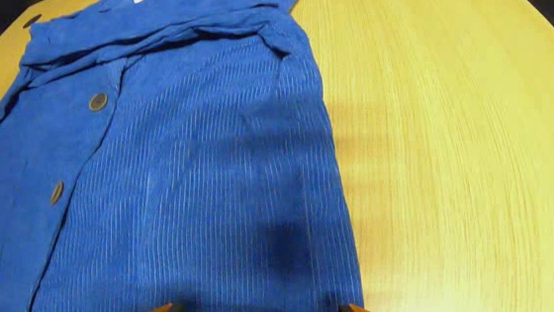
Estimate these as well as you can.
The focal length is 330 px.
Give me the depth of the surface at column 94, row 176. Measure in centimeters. Approx. 22.1 cm.
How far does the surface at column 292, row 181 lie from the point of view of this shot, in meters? Approx. 0.206 m.
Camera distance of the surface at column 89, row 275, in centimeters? Approx. 17.5 cm.
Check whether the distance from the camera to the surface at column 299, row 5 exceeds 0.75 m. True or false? False.
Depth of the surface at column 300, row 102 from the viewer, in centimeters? Approx. 23.7 cm.
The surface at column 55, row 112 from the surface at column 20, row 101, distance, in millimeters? Approx. 99 mm.
